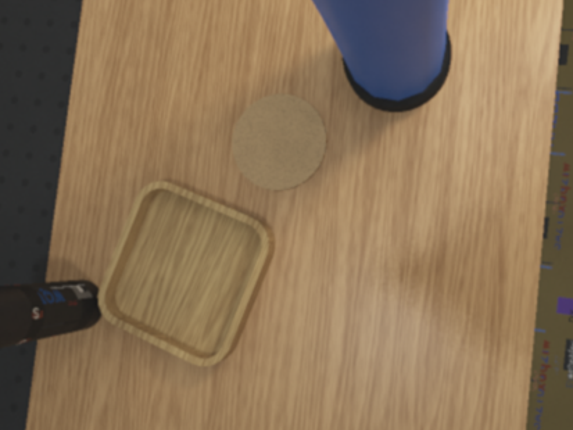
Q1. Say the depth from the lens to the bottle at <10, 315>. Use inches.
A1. 16.0 inches.

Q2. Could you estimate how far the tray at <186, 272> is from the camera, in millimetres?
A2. Close to 485 millimetres.

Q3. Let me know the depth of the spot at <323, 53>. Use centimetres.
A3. The depth is 46.6 centimetres.

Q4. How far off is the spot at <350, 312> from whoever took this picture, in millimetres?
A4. Approximately 444 millimetres.

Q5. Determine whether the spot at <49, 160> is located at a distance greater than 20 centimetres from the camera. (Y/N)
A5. Y

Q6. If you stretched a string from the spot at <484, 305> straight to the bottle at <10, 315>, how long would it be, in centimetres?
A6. It's about 35.8 centimetres.

